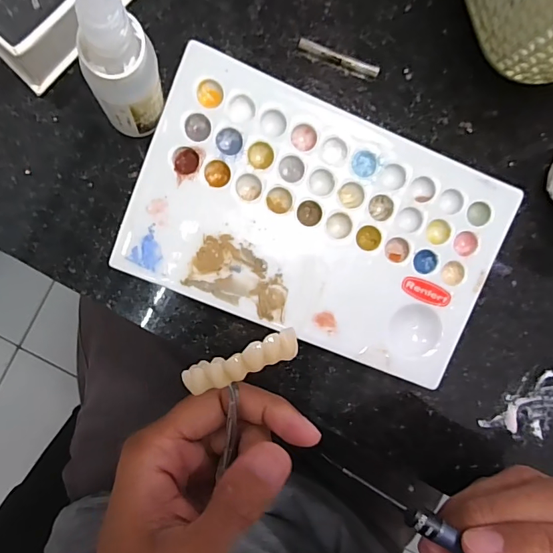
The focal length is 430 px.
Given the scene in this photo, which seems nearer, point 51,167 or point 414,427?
point 51,167

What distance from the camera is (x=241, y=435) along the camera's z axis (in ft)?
0.583

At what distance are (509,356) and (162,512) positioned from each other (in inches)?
6.94

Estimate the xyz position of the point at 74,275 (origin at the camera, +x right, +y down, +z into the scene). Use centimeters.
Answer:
(-8.8, 0.1, 18.5)

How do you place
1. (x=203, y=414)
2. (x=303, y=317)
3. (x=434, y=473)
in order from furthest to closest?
(x=434, y=473) > (x=303, y=317) > (x=203, y=414)

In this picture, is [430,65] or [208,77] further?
[430,65]

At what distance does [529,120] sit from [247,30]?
0.131m

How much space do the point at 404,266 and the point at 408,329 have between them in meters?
0.028

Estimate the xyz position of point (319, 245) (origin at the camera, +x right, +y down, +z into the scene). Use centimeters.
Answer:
(1.8, -1.1, 19.2)

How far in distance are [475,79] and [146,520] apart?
232 mm

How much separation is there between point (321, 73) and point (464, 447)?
0.606 ft

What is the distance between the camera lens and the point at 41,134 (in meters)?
0.184

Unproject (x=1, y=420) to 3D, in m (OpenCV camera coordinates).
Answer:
(-0.635, 0.332, 0.908)

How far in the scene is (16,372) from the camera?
0.913 metres

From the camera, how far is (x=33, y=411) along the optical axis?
93.9 centimetres

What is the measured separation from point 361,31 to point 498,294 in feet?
0.431

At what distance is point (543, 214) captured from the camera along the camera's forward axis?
0.218 m

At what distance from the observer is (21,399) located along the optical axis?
92.6 centimetres

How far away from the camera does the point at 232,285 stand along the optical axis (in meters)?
0.186

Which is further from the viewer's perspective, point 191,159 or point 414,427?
point 414,427

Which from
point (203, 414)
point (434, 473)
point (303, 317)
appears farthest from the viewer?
point (434, 473)

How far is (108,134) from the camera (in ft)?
0.622

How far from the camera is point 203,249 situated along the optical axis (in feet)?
0.603
